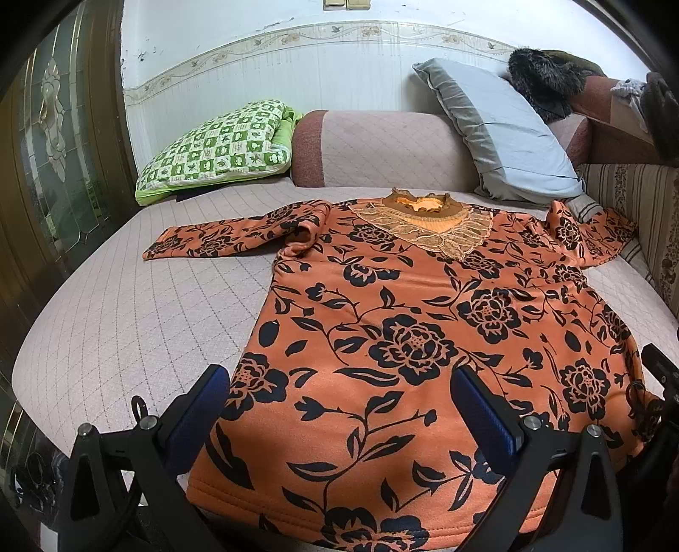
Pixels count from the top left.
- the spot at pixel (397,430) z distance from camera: 158 mm.
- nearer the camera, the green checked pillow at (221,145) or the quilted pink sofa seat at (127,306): The quilted pink sofa seat.
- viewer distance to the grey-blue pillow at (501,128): 473 mm.
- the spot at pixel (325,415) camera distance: 169 mm.
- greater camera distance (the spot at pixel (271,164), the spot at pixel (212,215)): The spot at pixel (271,164).
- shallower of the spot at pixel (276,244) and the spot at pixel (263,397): The spot at pixel (263,397).
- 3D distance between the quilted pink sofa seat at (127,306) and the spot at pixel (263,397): 273 mm.
